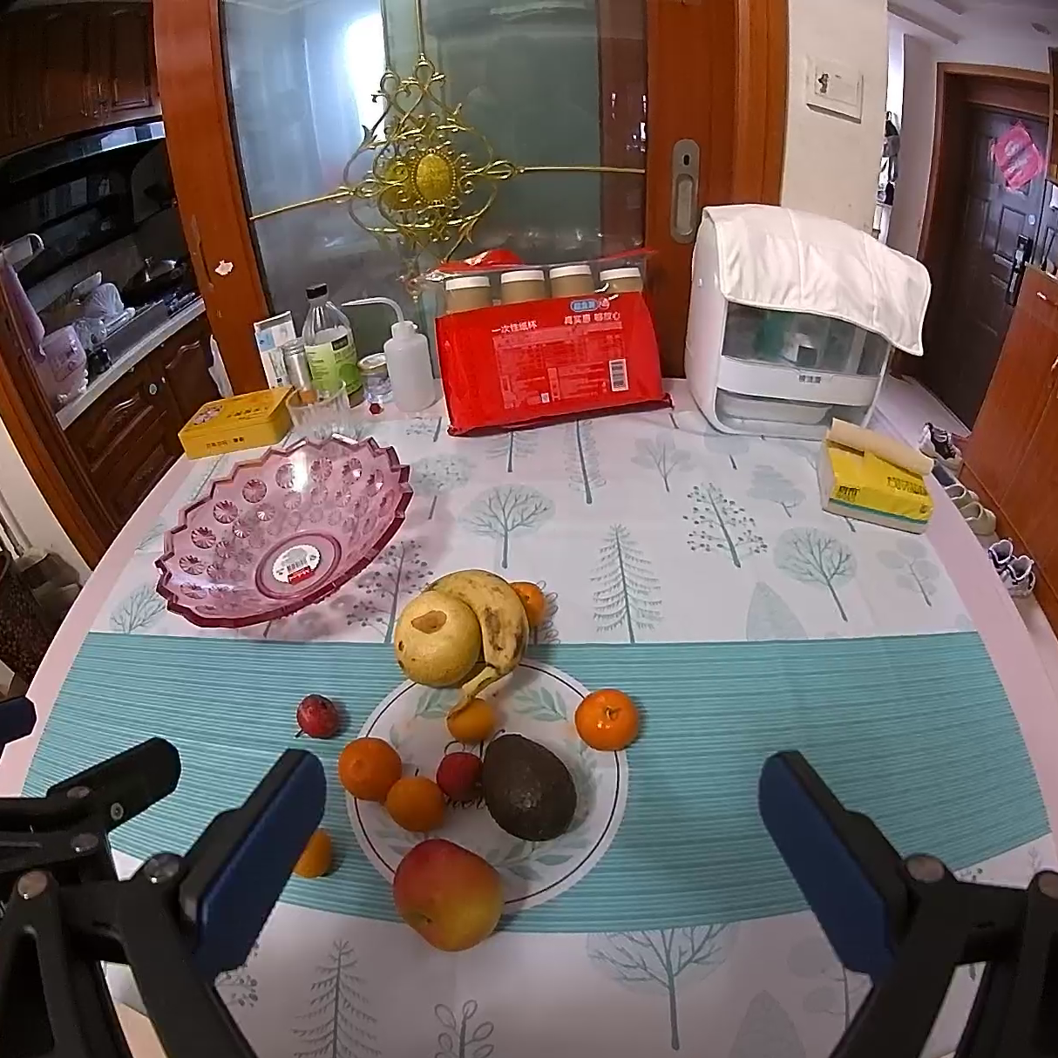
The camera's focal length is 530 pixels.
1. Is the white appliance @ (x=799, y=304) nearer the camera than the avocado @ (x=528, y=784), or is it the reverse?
The avocado
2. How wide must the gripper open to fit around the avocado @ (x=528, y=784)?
2.3 in
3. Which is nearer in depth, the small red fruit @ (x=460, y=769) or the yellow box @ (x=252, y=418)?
The small red fruit
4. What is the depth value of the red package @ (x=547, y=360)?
23.8 in
